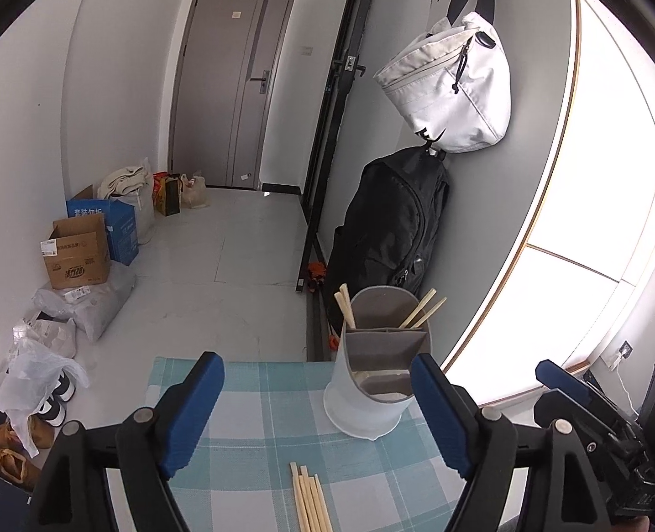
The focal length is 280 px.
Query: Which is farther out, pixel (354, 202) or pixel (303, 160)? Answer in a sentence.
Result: Pixel (303, 160) is deeper.
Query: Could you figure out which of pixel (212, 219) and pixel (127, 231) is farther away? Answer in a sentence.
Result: My answer is pixel (212, 219).
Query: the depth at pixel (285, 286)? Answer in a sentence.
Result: It's roughly 129 cm from the lens.
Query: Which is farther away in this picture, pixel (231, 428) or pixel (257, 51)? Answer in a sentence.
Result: Pixel (257, 51) is the more distant one.
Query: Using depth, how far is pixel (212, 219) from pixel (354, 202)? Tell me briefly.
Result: Around 138 cm.
